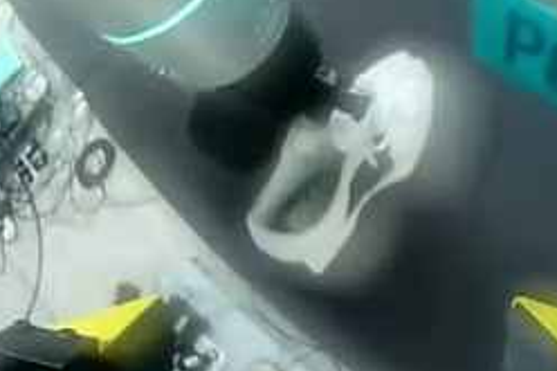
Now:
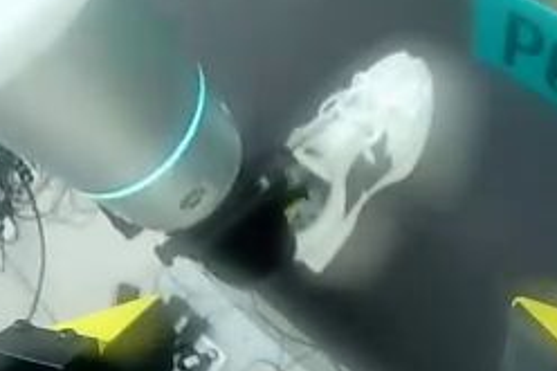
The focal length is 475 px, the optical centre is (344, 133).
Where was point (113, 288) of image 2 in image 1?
[113, 289]
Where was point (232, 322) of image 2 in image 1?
[232, 322]
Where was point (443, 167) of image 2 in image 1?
[444, 168]
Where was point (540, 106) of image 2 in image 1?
[540, 107]
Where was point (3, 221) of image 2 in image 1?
[3, 221]
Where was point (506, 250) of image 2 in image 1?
[506, 250]
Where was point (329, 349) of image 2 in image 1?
[329, 349]
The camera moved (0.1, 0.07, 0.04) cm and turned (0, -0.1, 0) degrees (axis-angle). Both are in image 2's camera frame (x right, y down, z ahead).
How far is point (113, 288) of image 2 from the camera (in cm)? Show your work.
Same point in image 1: (113, 289)
Lens distortion: too large to triangulate
Estimated depth ≈ 142.5 cm
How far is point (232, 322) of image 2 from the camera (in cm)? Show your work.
Same point in image 1: (232, 322)
Lens distortion: too large to triangulate
Estimated depth ≈ 117.9 cm
